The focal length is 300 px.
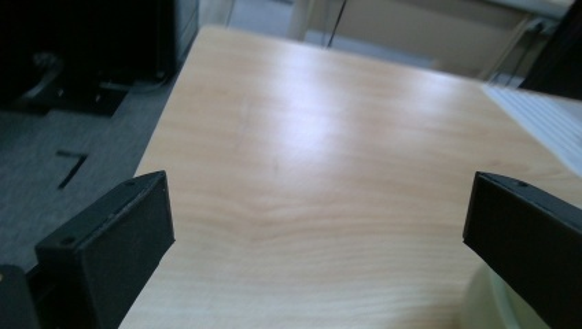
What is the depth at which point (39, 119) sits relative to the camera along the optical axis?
1.07m

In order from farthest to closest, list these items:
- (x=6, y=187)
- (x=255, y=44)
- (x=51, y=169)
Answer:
1. (x=51, y=169)
2. (x=6, y=187)
3. (x=255, y=44)

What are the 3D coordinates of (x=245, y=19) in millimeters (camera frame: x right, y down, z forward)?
(-371, -1168, 2387)

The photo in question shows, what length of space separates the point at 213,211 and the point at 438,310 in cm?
16.2

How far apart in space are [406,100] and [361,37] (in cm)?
128.1

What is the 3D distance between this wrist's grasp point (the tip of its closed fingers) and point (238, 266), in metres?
0.10

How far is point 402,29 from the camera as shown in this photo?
5.000 ft

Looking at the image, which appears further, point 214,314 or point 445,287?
point 445,287

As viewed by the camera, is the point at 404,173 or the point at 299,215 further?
the point at 404,173

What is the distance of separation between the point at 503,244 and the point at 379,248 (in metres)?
0.15

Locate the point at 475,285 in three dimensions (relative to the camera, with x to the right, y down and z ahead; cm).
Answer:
(10.7, 7.1, 17.2)

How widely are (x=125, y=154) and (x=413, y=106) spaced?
3.265 ft

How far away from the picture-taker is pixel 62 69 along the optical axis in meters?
1.21

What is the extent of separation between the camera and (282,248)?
19.8cm

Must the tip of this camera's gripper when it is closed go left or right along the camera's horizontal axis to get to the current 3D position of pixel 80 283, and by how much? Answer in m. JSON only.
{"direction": "left", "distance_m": 0.048}

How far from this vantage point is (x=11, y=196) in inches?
33.38

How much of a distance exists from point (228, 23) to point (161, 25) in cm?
118.5

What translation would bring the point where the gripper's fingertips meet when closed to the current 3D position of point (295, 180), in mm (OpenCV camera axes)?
(-6, 5, 135)

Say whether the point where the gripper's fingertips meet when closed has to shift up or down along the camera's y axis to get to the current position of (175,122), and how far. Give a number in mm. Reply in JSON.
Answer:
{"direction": "up", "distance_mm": 45}

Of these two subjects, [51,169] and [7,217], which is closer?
[7,217]

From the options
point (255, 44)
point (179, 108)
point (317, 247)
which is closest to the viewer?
point (317, 247)

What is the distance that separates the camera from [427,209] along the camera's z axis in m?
0.26

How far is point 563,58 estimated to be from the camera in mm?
1149

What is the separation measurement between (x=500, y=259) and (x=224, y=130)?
23.6 cm

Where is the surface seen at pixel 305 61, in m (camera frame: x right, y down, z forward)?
(0.021, -0.152, 0.434)

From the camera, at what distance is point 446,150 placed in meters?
0.34

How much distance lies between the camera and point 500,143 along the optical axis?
38.7cm
